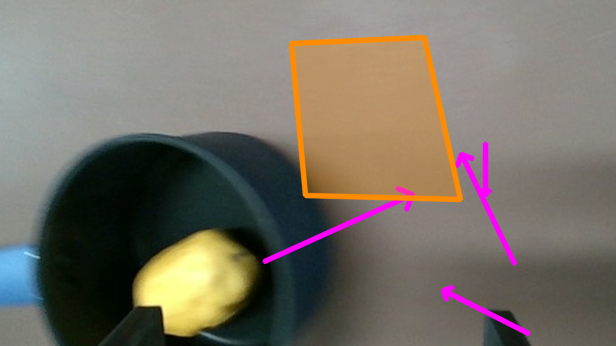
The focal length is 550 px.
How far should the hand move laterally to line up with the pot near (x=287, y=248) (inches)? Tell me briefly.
Roughly 1.2 inches left for the pot near (x=287, y=248).
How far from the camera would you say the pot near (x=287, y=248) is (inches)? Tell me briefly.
Looks like 11.4 inches.
